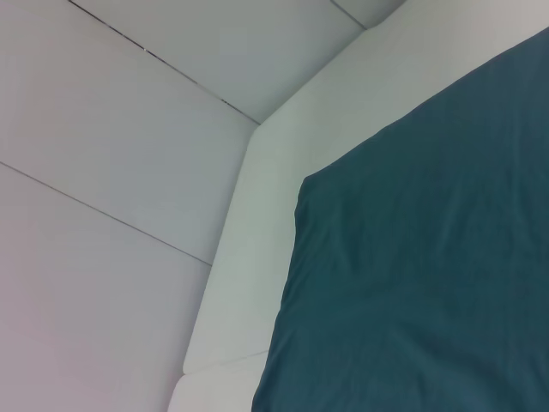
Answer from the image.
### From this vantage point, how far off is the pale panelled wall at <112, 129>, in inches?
40.4 inches.

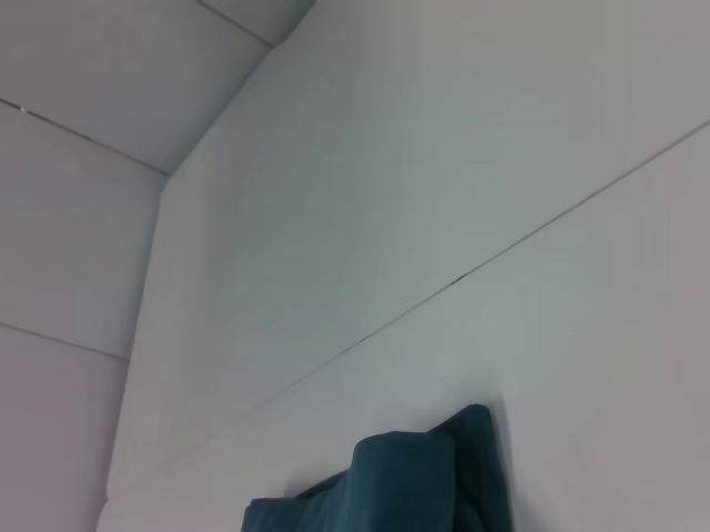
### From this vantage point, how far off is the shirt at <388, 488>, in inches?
15.0 inches.

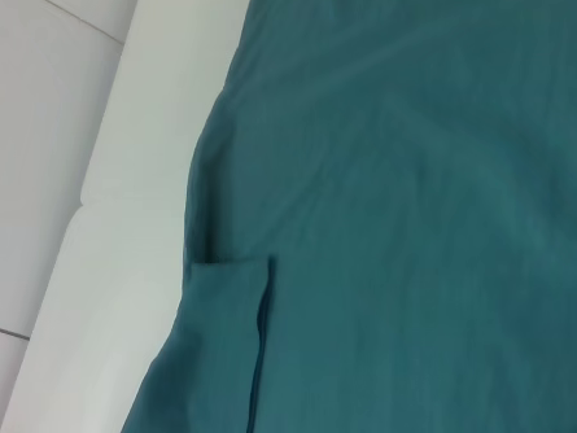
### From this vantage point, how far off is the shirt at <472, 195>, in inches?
16.1 inches.

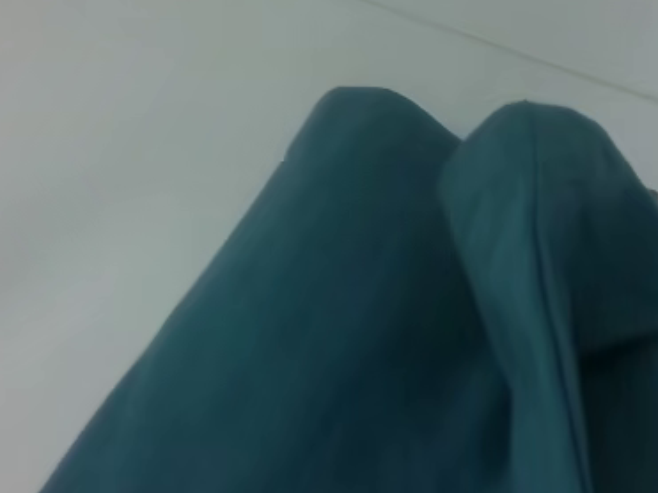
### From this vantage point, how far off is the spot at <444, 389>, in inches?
11.1 inches.

